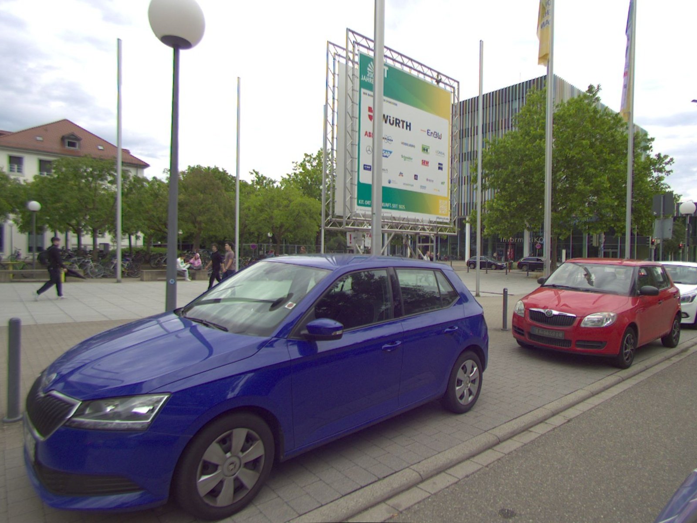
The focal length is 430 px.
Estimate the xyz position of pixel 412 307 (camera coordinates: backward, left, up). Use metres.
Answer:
(-4.32, -0.64, -0.44)

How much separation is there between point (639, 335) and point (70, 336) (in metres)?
8.61

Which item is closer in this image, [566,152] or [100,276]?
[100,276]

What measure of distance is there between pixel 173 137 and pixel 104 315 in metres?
6.51

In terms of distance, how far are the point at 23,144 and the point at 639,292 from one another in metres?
57.3

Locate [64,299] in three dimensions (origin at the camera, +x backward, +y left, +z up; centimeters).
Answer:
(-1214, 780, -100)

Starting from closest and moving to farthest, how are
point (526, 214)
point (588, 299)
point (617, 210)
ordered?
point (588, 299)
point (617, 210)
point (526, 214)

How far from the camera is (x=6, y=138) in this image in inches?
1828

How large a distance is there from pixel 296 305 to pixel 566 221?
2528 centimetres

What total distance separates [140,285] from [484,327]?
14.6 m

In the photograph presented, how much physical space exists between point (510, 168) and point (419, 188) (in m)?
18.0

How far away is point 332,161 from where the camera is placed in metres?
8.60

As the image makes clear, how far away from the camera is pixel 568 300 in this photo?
20.1 ft

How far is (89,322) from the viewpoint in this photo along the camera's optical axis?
8313 mm

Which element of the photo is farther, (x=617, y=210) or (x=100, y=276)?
(x=617, y=210)

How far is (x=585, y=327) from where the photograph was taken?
5771mm

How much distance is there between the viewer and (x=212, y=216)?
24606 mm

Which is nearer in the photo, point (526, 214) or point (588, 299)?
point (588, 299)

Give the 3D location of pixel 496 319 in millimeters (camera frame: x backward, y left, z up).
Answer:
(-9689, -3351, -1269)

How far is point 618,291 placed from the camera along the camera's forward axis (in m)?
6.65

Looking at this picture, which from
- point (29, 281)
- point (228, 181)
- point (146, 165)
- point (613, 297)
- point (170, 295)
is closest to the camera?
point (170, 295)

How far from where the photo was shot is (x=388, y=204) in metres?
8.83

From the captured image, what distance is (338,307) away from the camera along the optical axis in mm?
4110
